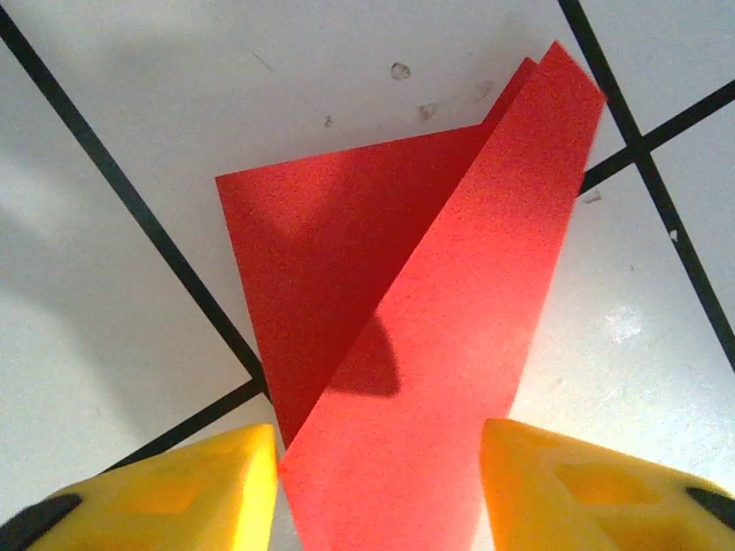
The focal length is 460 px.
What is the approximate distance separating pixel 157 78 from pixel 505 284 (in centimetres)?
8.4

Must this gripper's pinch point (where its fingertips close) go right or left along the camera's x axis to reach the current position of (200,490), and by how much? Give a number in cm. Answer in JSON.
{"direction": "left", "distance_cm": 2.7}

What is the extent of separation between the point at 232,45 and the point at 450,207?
0.181ft

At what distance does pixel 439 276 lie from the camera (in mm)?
93

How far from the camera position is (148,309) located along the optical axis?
3.99 inches

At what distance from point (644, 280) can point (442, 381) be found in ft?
0.179

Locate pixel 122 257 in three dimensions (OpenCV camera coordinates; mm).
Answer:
(-54, -5, 99)

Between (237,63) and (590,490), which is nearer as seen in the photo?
(590,490)

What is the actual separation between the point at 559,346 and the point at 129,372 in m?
0.101

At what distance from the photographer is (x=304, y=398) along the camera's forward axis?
0.317 feet

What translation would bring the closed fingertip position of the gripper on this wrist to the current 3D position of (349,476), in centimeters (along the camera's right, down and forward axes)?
(-0.6, 0.9, 0.6)

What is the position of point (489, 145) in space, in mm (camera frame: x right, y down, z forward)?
(25, -27, 92)

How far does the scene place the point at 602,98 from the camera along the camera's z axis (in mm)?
97

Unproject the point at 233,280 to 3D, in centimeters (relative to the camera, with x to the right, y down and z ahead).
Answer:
(-3.0, 0.0, 10.1)

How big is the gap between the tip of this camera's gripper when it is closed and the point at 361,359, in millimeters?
18

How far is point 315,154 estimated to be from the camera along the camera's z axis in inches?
3.80

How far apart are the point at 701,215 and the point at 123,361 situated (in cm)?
13.7

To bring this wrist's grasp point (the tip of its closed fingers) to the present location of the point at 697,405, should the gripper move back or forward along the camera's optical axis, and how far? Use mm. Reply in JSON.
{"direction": "forward", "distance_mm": 21}

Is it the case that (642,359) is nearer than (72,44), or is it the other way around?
(72,44)

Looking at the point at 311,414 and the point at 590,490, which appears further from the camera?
the point at 311,414

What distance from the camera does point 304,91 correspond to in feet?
0.308

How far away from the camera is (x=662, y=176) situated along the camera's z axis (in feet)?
0.333

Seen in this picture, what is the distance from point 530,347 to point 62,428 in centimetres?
11.0

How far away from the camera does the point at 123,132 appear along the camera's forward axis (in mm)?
94

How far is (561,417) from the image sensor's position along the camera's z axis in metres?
0.112
